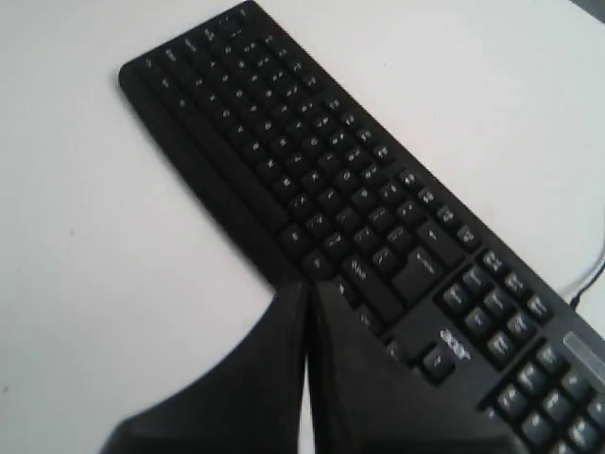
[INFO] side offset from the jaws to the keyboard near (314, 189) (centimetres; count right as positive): +1
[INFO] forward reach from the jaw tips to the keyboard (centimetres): 22
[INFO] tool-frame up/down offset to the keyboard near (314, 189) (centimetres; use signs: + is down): +3
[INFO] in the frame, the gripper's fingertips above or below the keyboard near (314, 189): below
